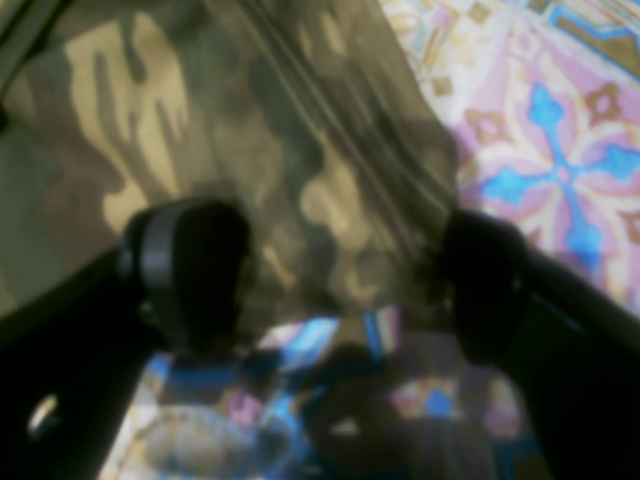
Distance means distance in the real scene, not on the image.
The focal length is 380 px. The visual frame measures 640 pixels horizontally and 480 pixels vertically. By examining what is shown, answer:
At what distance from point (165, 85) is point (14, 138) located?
4.2 cm

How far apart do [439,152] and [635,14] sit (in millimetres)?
118

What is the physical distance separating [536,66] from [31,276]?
0.581ft

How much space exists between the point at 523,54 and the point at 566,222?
6.5 centimetres

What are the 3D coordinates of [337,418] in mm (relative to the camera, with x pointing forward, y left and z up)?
(96, -5, -46)

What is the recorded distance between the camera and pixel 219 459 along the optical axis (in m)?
0.097

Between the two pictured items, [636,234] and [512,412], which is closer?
[512,412]

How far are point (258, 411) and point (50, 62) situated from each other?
10.8 cm

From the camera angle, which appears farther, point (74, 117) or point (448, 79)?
point (448, 79)

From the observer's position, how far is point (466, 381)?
9.6 centimetres

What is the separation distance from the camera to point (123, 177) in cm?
9.9

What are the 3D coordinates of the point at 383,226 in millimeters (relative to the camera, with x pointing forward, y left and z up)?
(97, -16, 4)

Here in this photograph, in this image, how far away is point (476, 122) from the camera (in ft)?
0.446

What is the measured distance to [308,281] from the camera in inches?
3.84

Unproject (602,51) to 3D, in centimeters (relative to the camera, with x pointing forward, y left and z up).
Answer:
(14.1, -10.9, 7.3)

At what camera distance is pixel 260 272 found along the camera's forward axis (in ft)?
0.324

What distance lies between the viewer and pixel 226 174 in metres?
0.098

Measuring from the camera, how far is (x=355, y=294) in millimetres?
97

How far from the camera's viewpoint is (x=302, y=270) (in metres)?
0.097

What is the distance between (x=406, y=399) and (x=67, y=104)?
11.7cm
